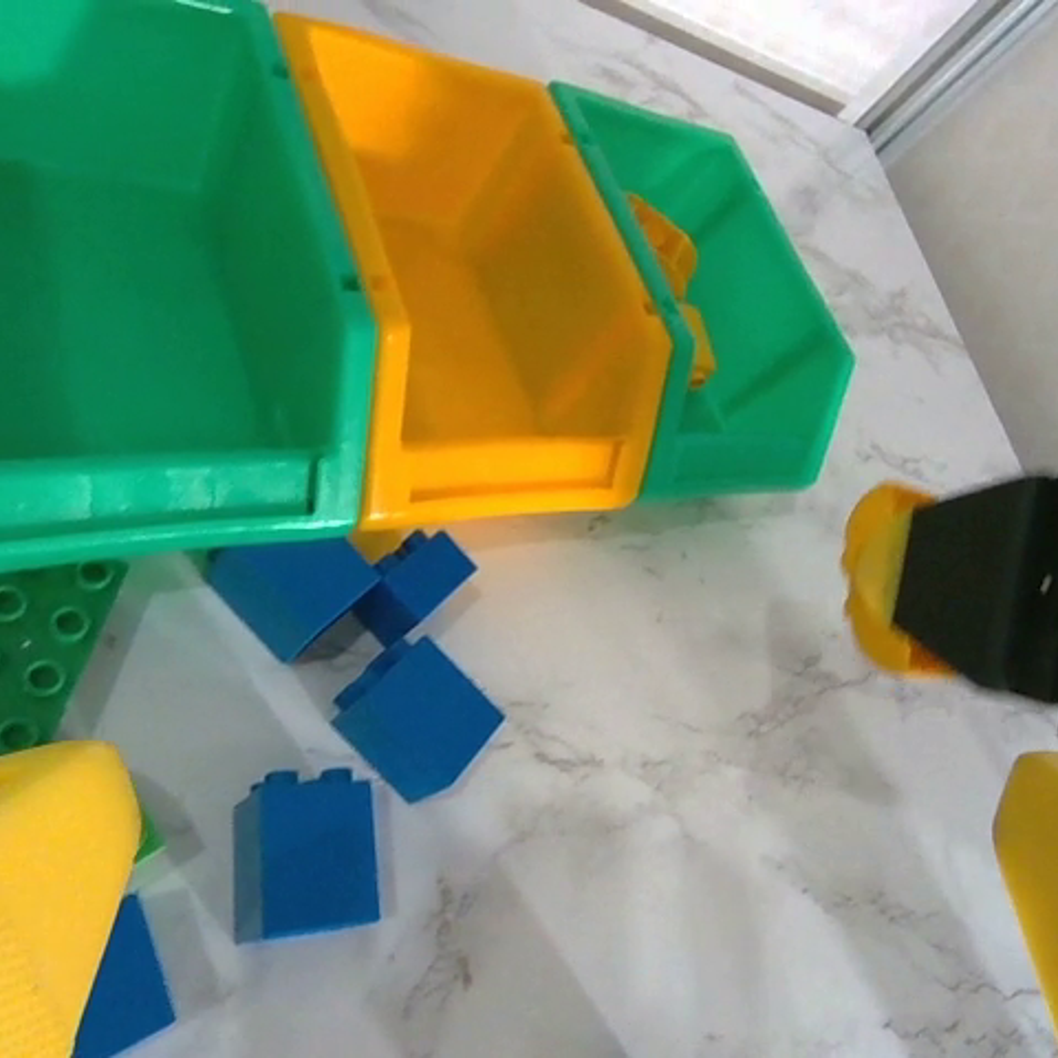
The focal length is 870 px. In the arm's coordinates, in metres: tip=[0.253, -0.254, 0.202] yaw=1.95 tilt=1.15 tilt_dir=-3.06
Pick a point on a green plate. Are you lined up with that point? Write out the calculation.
Green plate: pixel (20, 662)
Going straight down, the gripper lands at: (181, 933)
Error right in the picture ≈ -0.058 m
Error up in the picture ≈ 0.059 m
Picture right, in the arm's axes = (cos(yaw), sin(yaw)) = (cos(1.95), sin(1.95)) = (-0.370, 0.929)
Picture up, in the arm's axes = (-sin(yaw), cos(yaw)) = (-0.929, -0.370)
Move = error right × picture right + error up × picture up = -0.058 × (-0.370, 0.929) + 0.059 × (-0.929, -0.370) = (-0.033, -0.076) m
Goal = tip + move = (0.253, -0.254) + (-0.033, -0.076) = (0.220, -0.330) m
Length of the move = √((-0.033)² + (-0.076)²) = 0.083 m
Lined up (within 0.02 m)? 0.083 ≥ 0.02, so no
